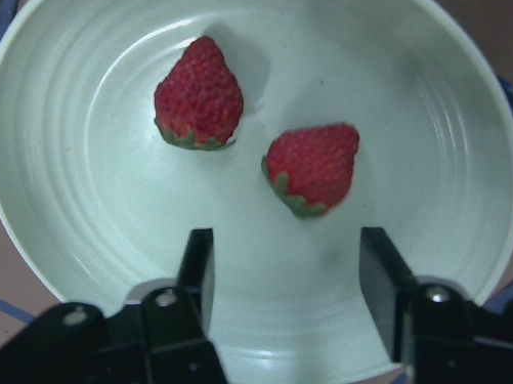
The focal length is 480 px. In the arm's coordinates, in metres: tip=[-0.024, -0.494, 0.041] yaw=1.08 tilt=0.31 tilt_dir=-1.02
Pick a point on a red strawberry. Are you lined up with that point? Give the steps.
Red strawberry: at (199, 99)
Spot straight below the gripper: (295, 212)
Gap right in the image ≈ -0.032 m
Gap up in the image ≈ 0.047 m
Image right, in the arm's axes = (cos(yaw), sin(yaw)) = (cos(1.08), sin(1.08)) = (0.471, 0.882)
Image up, in the arm's axes = (-sin(yaw), cos(yaw)) = (-0.882, 0.471)
Move = gap right * image right + gap up * image up = -0.032 * (0.471, 0.882) + 0.047 * (-0.882, 0.471) = (-0.057, -0.006) m
Target = tip + move = (-0.024, -0.494) + (-0.057, -0.006) = (-0.081, -0.500) m
Distance to move = sqrt((-0.057)^2 + (-0.006)^2) = 0.057 m
Lined up (within 0.02 m)? 0.057 >= 0.02, so no
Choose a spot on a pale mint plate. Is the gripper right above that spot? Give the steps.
Pale mint plate: at (329, 40)
Spot straight below the gripper: (295, 212)
Gap right in the image ≈ 0.009 m
Gap up in the image ≈ 0.063 m
Image right, in the arm's axes = (cos(yaw), sin(yaw)) = (cos(1.08), sin(1.08)) = (0.471, 0.882)
Image up, in the arm's axes = (-sin(yaw), cos(yaw)) = (-0.882, 0.471)
Move = gap right * image right + gap up * image up = 0.009 * (0.471, 0.882) + 0.063 * (-0.882, 0.471) = (-0.051, 0.038) m
Target = tip + move = (-0.024, -0.494) + (-0.051, 0.038) = (-0.075, -0.456) m
Distance to move = sqrt((-0.051)^2 + 0.038^2) = 0.064 m
Lined up (within 0.02 m)? 0.064 >= 0.02, so no
